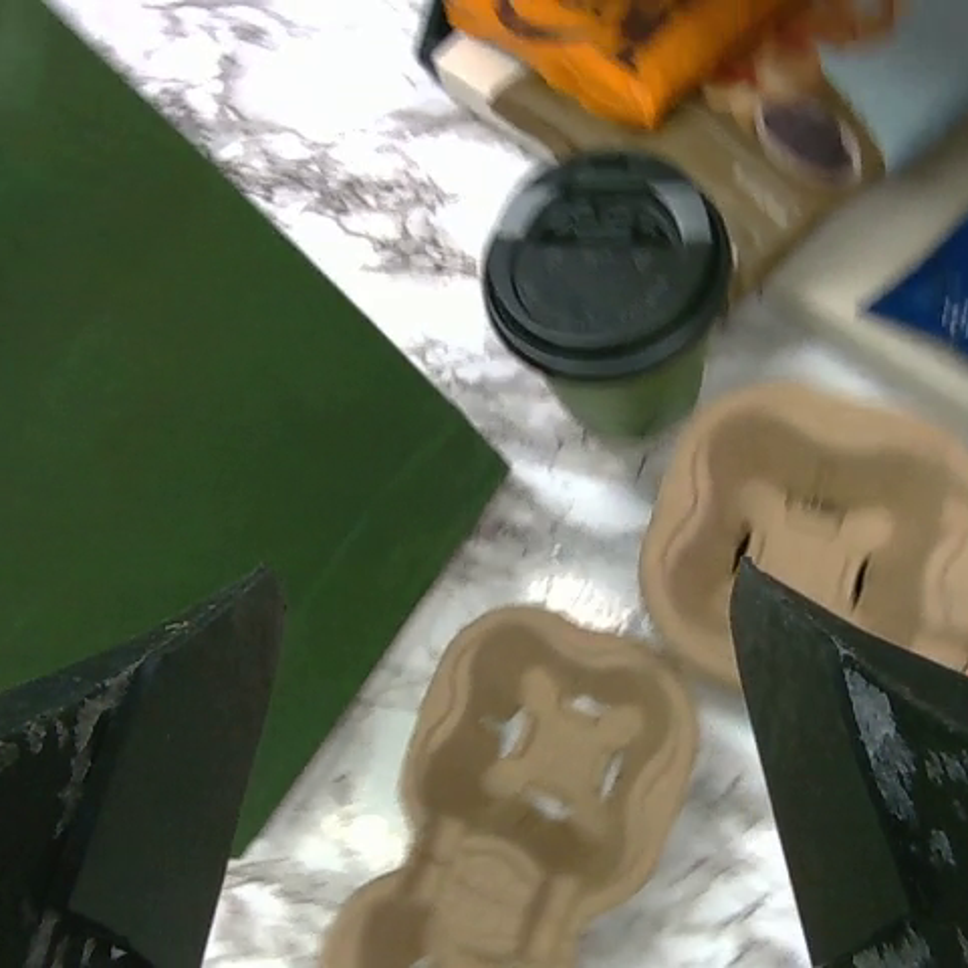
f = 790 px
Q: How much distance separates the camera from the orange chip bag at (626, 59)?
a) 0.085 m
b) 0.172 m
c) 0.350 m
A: c
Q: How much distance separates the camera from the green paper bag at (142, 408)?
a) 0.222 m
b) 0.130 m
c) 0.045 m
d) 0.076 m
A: a
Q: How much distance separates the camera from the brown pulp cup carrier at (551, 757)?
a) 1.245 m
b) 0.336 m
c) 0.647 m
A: b
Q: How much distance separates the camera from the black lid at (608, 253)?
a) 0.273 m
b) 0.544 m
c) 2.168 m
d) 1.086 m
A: a
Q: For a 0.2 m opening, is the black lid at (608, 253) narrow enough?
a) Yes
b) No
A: a
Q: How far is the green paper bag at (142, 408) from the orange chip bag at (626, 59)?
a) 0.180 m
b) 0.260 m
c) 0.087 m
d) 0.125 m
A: b
